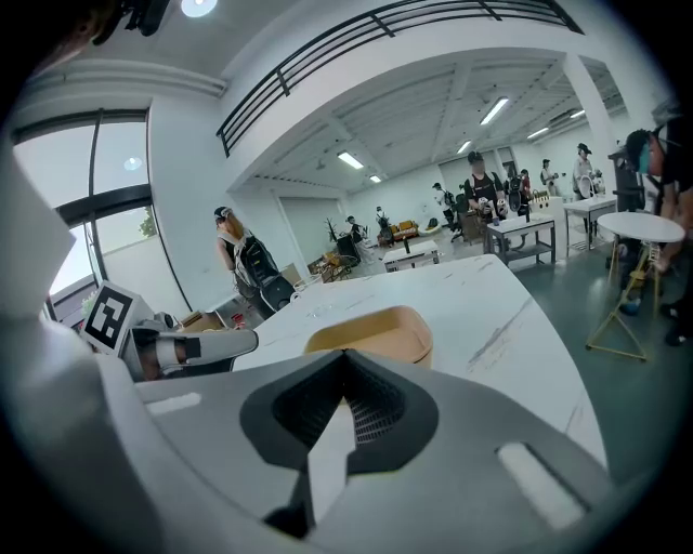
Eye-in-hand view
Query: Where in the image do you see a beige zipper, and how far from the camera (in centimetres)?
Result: Not in this picture
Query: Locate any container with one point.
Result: (374, 330)
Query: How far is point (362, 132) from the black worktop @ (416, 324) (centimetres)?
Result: No black worktop in view
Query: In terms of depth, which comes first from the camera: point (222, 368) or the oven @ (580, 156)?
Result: Oven not visible
